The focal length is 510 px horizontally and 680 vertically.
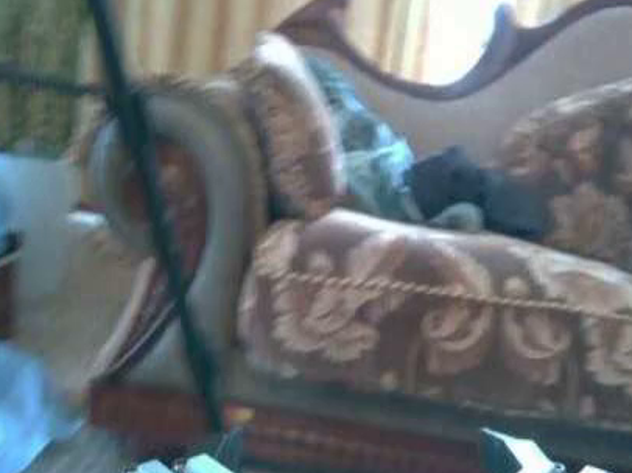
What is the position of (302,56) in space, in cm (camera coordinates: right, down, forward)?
(-4.3, -46.0, 176.6)

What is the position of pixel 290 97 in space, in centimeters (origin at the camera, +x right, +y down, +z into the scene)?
(-5.1, -21.1, 104.4)

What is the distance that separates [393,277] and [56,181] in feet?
3.85

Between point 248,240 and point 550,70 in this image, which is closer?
point 248,240

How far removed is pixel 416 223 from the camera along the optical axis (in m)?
1.39

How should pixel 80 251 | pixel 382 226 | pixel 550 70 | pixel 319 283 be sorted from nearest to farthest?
1. pixel 319 283
2. pixel 382 226
3. pixel 550 70
4. pixel 80 251

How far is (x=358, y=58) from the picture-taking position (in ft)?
5.91

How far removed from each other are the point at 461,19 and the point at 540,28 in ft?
1.76

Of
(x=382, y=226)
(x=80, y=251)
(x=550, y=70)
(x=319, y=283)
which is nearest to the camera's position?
(x=319, y=283)

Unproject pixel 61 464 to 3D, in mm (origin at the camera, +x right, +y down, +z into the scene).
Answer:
(-534, 360, 1065)

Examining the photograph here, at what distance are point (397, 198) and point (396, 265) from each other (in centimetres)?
44.9

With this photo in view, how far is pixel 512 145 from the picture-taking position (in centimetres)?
157.7

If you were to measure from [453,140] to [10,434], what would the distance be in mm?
1467

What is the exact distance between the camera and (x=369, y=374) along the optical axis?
3.093 feet

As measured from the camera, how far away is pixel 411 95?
5.975 ft

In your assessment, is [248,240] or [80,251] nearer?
[248,240]

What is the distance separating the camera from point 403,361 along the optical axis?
0.94m

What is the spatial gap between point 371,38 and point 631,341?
166.4cm

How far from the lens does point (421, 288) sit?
944 millimetres

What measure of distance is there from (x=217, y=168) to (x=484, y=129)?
1178 mm

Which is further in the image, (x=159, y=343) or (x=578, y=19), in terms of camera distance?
(x=578, y=19)

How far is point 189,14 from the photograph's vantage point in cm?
232.2

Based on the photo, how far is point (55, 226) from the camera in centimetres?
164.0
